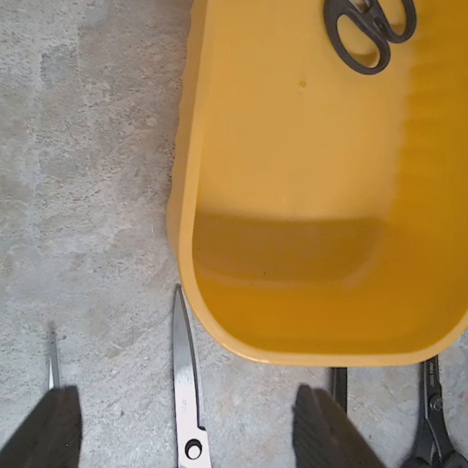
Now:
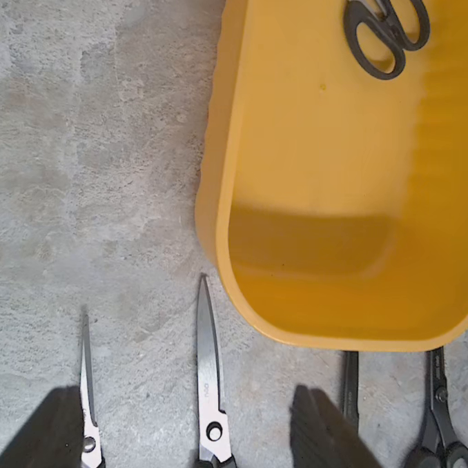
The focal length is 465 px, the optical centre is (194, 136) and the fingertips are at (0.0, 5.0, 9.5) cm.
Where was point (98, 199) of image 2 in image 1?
[63, 210]
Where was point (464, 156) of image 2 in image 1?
[453, 154]
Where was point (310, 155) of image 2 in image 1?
[290, 157]
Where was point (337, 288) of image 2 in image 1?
[321, 296]
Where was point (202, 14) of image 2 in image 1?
[171, 11]
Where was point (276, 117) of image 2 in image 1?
[252, 117]
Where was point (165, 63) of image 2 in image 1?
[132, 64]
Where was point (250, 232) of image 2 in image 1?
[225, 240]
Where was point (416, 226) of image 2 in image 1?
[404, 228]
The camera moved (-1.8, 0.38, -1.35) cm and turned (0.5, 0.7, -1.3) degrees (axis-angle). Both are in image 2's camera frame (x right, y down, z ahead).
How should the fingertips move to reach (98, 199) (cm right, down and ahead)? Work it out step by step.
Same point in image 1: (63, 210)
Lens distortion: small
Corrected for the turn = (63, 210) rotated by (-0.5, -0.7, 1.3) degrees = (55, 211)
Parallax in x = 55 - 98 = -43 px
Pixels from centre = 55 - 194 = -139 px
Depth = (focal length * move right - pixels from centre * move ahead) / parallax = (465 * (-1.8) - (-139) * (-1.35)) / (-43) = (-837 - 187.65) / (-43) = -1024.65 / (-43) = 23.8 cm
Right of the camera: about -4.9 cm
Down from the camera: about 3.0 cm
From the fingertips = (right, down, depth) - fingertips = (-4.9, 3.0, 23.8) - (0.0, 5.0, 9.5) = (-4.9, -2.0, 14.3) cm
Would the fingertips close on that exact spot? no
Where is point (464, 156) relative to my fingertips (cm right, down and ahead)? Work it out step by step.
Same point in image 1: (453, 154)
Lens distortion: small
Corrected for the turn = (453, 154) rotated by (-0.5, -0.7, 1.3) degrees = (445, 164)
Parallax in x = 445 - 464 = -19 px
Pixels from centre = 445 - 194 = 251 px
Depth = (focal length * move right - pixels from centre * move ahead) / parallax = (465 * (-1.8) - 251 * (-1.35)) / (-19) = (-837 - (-338.85)) / (-19) = -498.15 / (-19) = 26.2 cm
Right of the camera: about 15.3 cm
Down from the camera: about 1.0 cm
From the fingertips = (right, down, depth) - fingertips = (15.3, 1.0, 26.2) - (0.0, 5.0, 9.5) = (15.3, -4.0, 16.7) cm
Would the fingertips close on that exact spot? no
